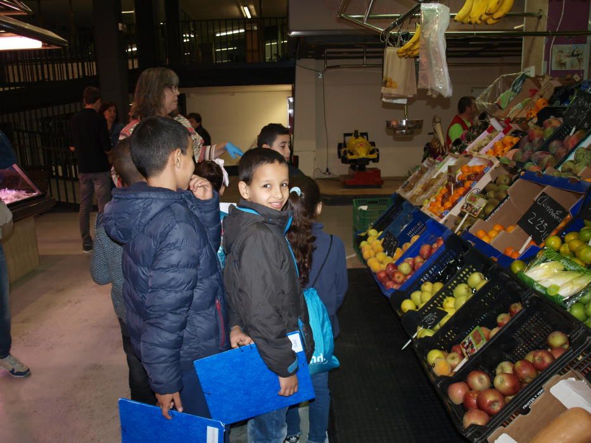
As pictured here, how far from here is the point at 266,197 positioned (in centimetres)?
189

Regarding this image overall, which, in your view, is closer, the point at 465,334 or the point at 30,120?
the point at 465,334

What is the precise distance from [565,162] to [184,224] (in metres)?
2.42

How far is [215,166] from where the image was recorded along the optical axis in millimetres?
2752

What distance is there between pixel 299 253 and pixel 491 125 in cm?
308

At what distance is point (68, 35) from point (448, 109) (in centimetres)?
1027

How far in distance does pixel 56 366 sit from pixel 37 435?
789 mm

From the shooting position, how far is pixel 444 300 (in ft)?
9.60

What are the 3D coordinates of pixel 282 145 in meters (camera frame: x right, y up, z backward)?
(-0.08, 0.47, -2.91)

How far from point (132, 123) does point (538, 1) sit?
13.7ft

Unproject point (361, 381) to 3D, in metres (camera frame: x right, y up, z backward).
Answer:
(0.43, -1.04, -3.04)

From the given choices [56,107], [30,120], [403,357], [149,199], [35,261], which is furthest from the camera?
[56,107]

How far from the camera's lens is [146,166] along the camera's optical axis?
5.76 feet

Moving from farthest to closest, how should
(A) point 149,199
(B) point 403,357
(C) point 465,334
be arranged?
(B) point 403,357 > (C) point 465,334 > (A) point 149,199

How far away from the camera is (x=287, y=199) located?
2020 millimetres

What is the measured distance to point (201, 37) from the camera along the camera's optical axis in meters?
13.7

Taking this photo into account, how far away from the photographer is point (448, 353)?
2596mm

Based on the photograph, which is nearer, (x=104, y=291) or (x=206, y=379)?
(x=206, y=379)

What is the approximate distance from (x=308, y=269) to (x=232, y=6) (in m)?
15.6

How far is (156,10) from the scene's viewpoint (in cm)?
1321

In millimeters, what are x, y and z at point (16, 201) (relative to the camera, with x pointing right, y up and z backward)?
(-2964, 212, -4980)

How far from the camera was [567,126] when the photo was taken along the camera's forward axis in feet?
10.6
